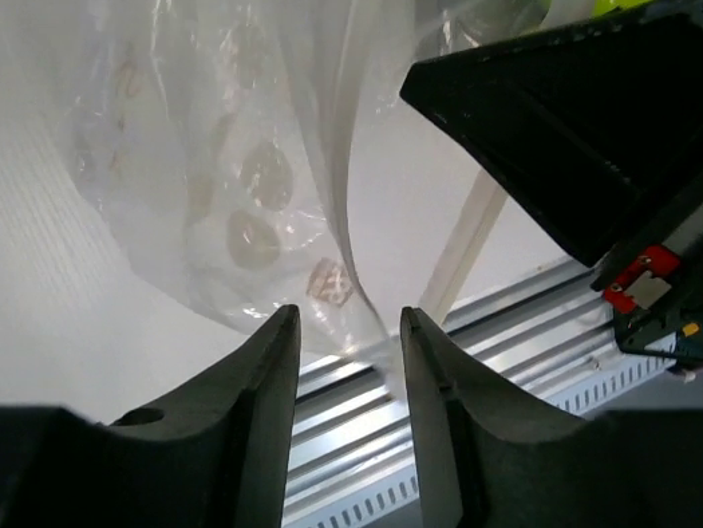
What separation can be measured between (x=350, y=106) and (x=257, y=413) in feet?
0.95

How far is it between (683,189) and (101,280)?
31.5cm

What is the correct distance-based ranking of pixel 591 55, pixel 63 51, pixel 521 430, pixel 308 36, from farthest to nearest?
pixel 308 36
pixel 63 51
pixel 591 55
pixel 521 430

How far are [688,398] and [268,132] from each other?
20.79 inches

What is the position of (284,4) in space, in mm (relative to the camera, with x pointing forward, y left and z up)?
(312, 41, 157)

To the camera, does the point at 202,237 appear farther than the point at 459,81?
Yes

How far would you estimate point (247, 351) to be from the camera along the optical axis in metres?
0.11

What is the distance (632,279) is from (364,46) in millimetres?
263

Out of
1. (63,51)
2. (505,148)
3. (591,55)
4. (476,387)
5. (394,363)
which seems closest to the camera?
(476,387)

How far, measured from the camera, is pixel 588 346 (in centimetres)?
48.2

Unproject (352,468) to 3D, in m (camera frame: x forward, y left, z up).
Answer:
(0.435, -0.001, -0.169)

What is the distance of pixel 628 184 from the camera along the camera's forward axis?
13.0cm

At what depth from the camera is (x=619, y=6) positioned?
0.975ft

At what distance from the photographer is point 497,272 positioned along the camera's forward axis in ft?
1.39

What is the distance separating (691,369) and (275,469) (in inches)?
22.49

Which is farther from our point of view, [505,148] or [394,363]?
[394,363]

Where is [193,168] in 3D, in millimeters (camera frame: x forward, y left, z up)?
(324, 98, 59)

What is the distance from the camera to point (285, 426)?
121mm

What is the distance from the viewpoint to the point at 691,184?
0.11 m

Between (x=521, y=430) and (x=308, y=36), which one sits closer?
(x=521, y=430)

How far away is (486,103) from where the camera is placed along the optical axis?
5.94 inches

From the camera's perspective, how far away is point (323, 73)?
13.06 inches

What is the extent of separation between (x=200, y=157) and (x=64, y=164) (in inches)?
2.97
